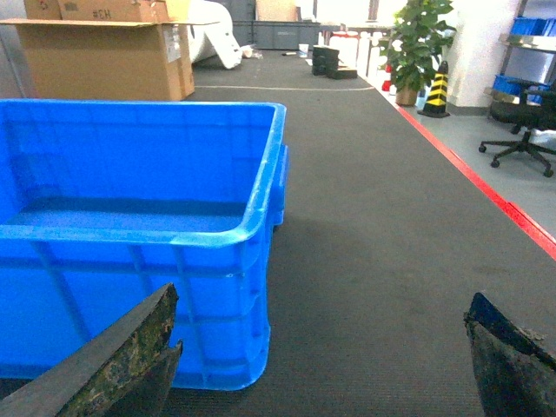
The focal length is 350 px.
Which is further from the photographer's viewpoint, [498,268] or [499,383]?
[498,268]

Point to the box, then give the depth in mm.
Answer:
[131, 218], 523 mm

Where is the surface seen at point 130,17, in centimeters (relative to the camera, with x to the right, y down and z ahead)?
(-44.9, -57.8, 101.0)

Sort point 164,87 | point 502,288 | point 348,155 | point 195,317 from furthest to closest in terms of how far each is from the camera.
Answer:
point 164,87 > point 348,155 > point 502,288 > point 195,317

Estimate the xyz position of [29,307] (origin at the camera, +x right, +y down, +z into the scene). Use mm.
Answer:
(-183, 66, 249)

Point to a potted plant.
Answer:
(417,44)

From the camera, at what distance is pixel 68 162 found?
1.751ft

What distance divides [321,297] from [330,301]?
11 millimetres

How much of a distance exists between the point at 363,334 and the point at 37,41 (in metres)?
1.24

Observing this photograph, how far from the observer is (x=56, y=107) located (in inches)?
19.20

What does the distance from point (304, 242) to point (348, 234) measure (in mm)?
72

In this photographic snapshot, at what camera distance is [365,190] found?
648 millimetres

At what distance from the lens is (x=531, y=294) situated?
40.9 cm

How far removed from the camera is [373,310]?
383mm

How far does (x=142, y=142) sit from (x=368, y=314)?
0.39m

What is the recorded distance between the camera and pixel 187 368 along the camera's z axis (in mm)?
285

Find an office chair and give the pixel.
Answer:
[526,143]

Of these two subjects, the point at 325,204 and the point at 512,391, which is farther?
the point at 325,204

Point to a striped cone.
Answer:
[436, 87]

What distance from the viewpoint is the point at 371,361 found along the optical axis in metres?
0.33

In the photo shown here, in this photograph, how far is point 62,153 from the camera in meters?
0.53
